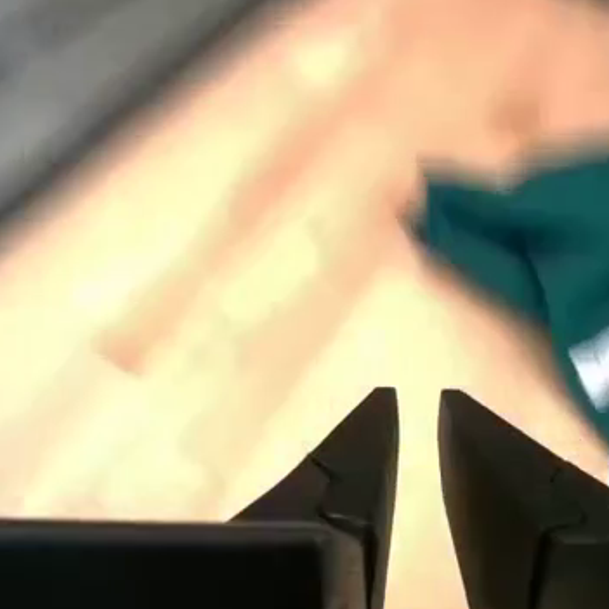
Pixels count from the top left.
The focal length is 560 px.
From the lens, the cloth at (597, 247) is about 0.40 m away.
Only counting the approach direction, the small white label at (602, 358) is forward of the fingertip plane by 0.26 m.
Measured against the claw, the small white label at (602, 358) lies right.
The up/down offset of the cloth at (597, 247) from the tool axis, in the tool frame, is 0.04 m down.
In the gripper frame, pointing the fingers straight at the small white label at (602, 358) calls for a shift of 0.15 m right and 0.10 m down.
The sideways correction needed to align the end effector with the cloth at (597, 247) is 0.16 m right.
